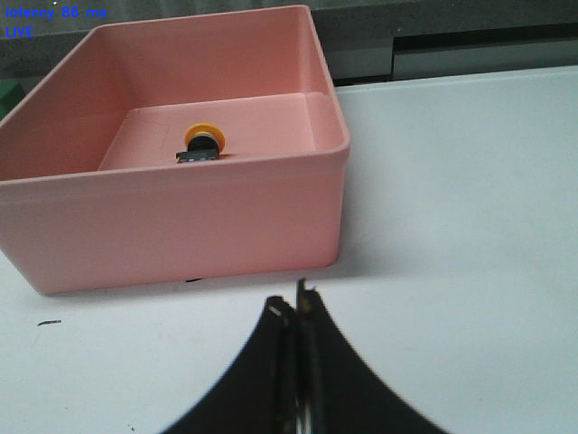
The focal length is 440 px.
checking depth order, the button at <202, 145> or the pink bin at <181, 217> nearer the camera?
For the button at <202, 145> versus the pink bin at <181, 217>, closer to the camera is the pink bin.

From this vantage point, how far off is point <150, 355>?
From the lens, point <150, 355> is about 27.3 cm away.

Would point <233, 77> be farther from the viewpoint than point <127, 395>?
yes

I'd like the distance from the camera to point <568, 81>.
Along the camera's viewing axis, point <568, 81> is 51.6 cm out.

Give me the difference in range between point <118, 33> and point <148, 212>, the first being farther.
From the viewpoint, point <118, 33> is farther than point <148, 212> by approximately 22.3 cm.

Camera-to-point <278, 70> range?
The distance between the lens and point <278, 70> is 52.9 cm.

